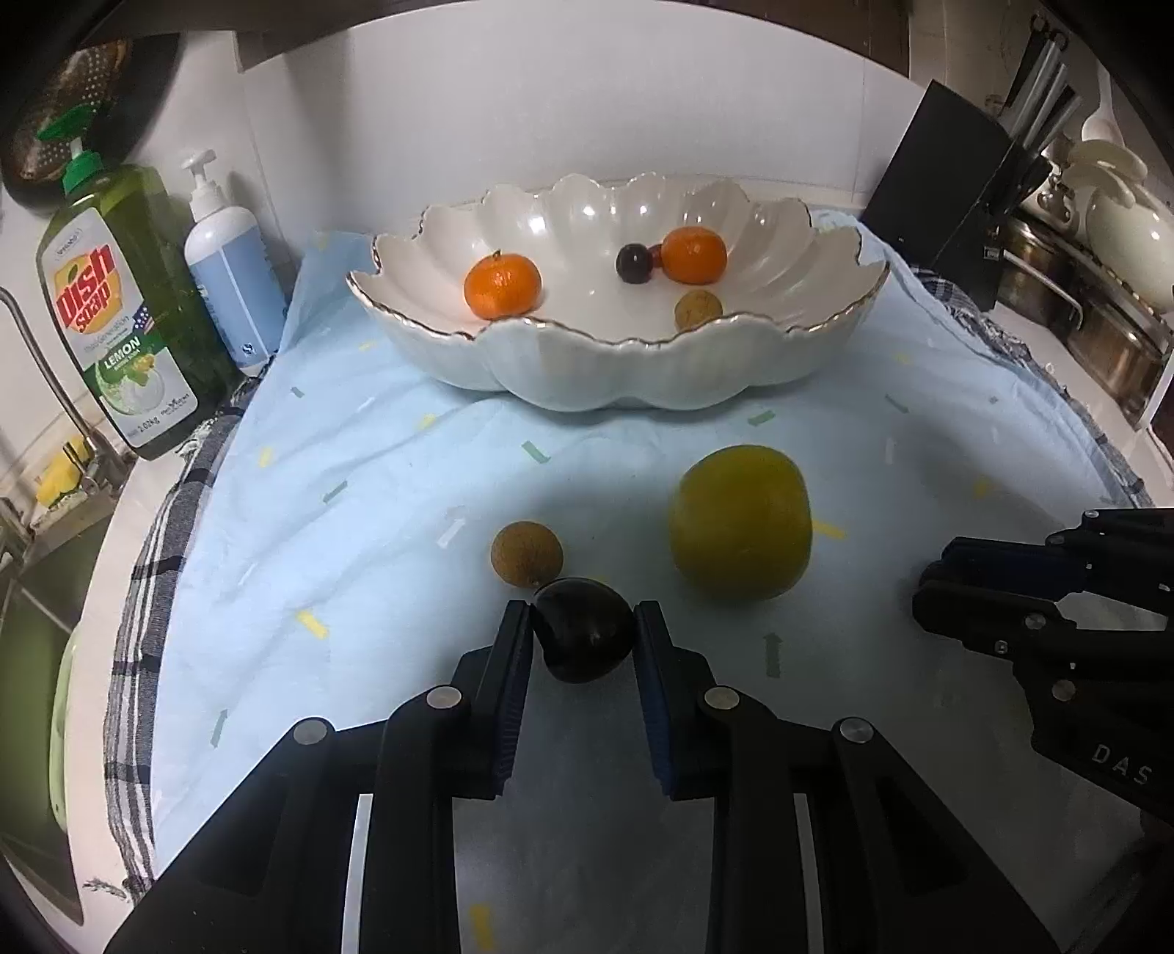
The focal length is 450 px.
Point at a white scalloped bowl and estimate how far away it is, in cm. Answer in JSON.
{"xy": [660, 366], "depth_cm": 13.7}
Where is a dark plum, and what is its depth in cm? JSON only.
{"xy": [582, 638], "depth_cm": 10.9}
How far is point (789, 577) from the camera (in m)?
0.12
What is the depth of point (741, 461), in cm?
12.1
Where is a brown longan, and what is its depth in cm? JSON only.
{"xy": [527, 553], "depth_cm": 13.9}
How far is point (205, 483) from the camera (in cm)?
18.6
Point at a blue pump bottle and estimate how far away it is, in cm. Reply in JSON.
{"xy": [231, 287], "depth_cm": 21.3}
